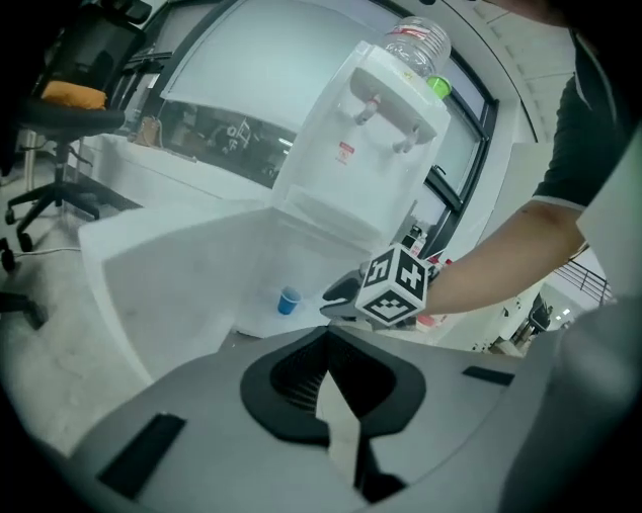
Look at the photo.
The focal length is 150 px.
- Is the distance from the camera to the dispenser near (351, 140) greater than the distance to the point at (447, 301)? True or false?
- True
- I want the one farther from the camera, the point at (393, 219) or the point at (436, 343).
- The point at (436, 343)
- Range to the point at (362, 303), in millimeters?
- 191 millimetres
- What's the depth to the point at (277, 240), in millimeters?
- 347 millimetres
